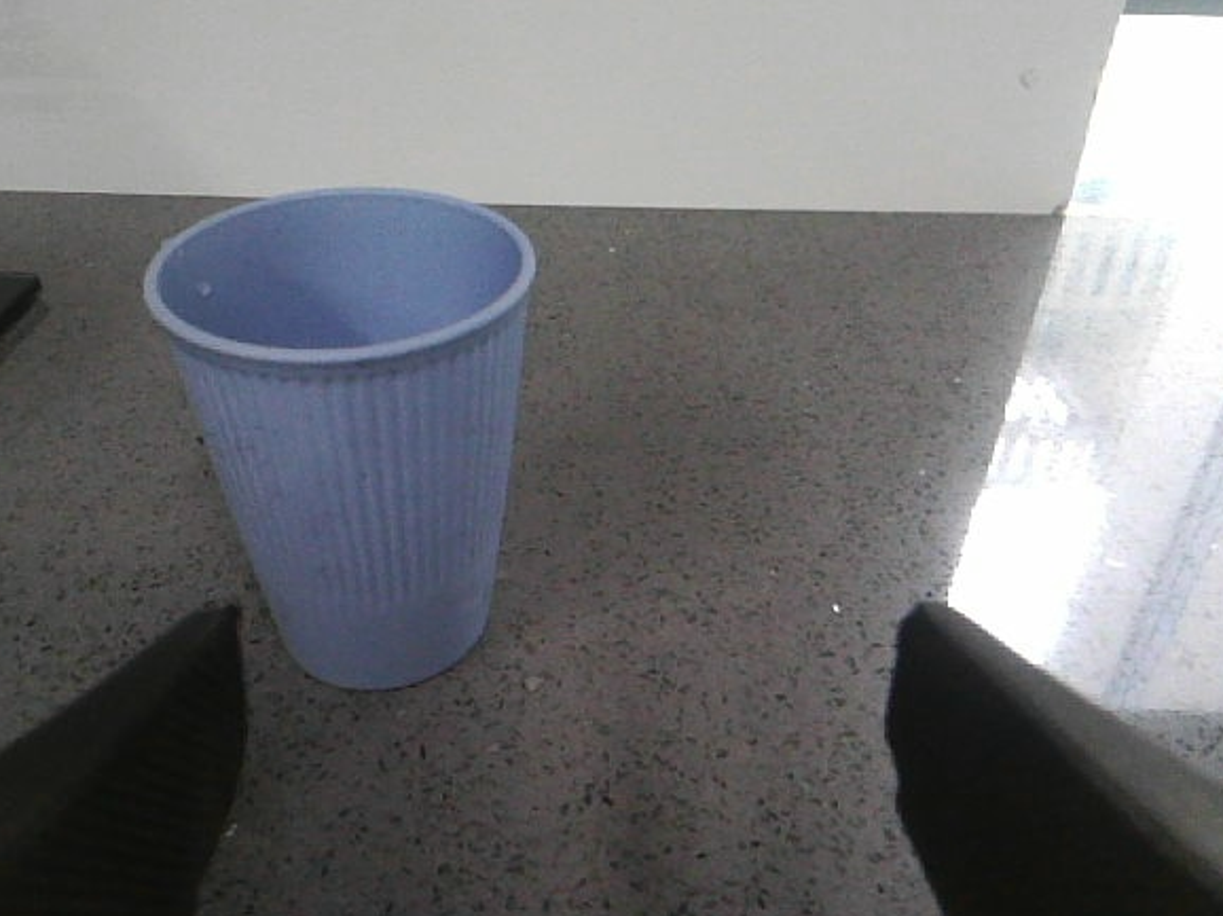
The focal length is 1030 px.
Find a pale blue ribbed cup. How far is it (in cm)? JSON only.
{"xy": [345, 434], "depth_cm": 20.8}
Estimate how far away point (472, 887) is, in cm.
22.0
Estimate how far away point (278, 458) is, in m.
0.21
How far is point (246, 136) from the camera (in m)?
0.51
